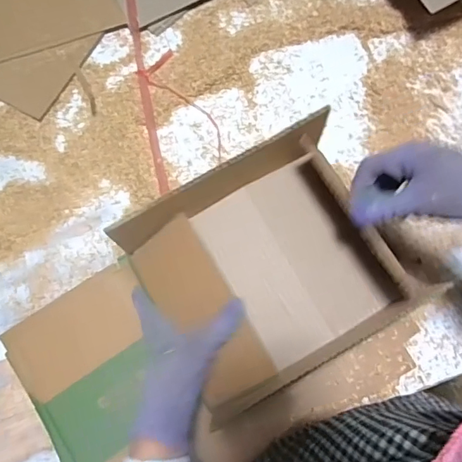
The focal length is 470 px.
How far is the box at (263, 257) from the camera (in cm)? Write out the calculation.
Endpoints: (105, 233), (329, 110)
Physical size ≈ 25.0 cm
Size in pixels = sqrt((329 - 105)^2 + (233 - 110)^2) = 256 px
Depth = focal length * physical size / size in pixels = 470 * 25.0 / 256 = 45.9 cm
